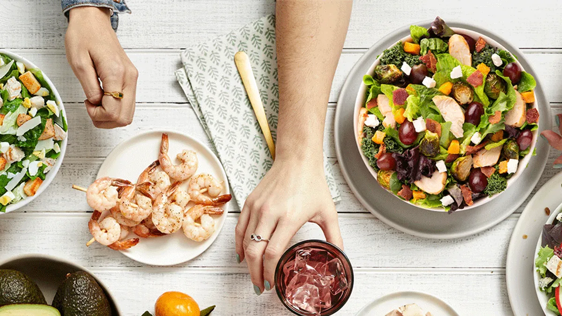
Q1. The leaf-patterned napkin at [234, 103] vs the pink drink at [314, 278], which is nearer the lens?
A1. the pink drink

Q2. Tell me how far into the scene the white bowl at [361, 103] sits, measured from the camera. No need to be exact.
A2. 88 centimetres

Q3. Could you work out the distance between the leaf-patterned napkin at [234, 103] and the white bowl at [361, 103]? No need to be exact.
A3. 16 centimetres

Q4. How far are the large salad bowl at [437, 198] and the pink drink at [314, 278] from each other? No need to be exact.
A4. 18 centimetres

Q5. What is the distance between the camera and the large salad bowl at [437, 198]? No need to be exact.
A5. 86 centimetres

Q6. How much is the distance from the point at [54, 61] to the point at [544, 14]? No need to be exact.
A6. 61 centimetres

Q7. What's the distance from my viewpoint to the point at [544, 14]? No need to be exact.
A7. 93 centimetres

